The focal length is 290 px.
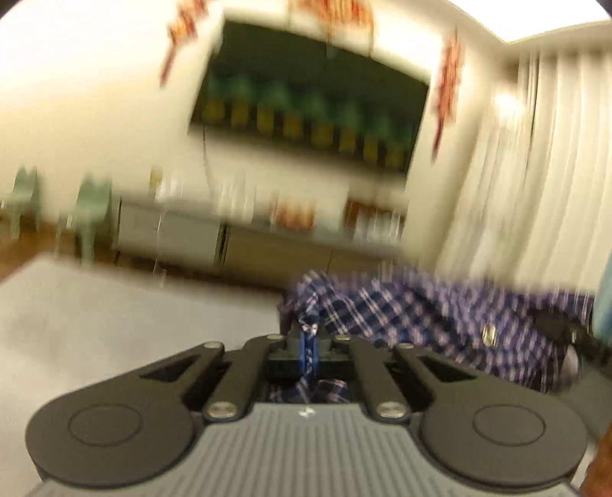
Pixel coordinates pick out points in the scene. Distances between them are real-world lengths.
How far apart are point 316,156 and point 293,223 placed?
42.1cm

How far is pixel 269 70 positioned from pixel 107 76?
110.5cm

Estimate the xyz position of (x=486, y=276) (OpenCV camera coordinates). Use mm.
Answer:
(1208, 102, 1676)

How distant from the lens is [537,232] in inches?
54.53

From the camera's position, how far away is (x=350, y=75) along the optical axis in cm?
143.1

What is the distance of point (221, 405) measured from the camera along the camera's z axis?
61mm

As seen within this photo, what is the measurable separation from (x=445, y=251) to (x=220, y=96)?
1734 mm

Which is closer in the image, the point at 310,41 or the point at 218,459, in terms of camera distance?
the point at 218,459

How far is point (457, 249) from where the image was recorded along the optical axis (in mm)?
1724

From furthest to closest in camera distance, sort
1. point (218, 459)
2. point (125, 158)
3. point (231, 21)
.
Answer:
point (125, 158) → point (231, 21) → point (218, 459)

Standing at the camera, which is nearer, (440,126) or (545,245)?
(545,245)

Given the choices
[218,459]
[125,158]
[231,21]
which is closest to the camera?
[218,459]

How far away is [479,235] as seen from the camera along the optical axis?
1577mm

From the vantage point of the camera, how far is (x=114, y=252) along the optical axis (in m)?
1.504

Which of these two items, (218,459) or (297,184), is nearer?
(218,459)

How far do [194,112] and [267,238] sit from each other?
0.863 metres

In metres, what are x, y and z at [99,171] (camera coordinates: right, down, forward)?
(-1.374, -0.595, 1.455)

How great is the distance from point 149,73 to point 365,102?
137.1cm

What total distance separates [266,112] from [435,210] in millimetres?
1328

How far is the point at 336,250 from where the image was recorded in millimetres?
1536

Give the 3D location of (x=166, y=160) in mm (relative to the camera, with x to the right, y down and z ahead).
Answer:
(-868, -619, 1534)

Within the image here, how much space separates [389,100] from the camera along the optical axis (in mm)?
1512

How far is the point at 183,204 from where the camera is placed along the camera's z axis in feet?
4.838
